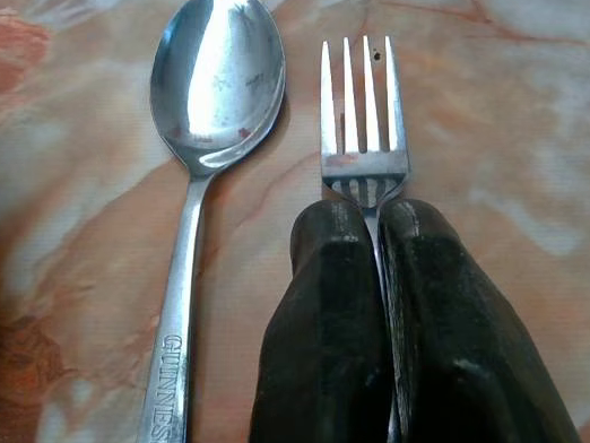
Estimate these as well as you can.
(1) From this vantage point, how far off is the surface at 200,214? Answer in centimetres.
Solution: 12.2 centimeters
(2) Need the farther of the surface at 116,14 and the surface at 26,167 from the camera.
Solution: The surface at 116,14
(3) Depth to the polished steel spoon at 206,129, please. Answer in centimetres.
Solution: 13.0 centimeters
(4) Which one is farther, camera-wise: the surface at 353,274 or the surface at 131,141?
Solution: The surface at 131,141
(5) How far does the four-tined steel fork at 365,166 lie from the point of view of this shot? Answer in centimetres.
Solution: 12.6 centimeters
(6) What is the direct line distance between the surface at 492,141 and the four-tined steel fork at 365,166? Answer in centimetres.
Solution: 3.9 centimeters
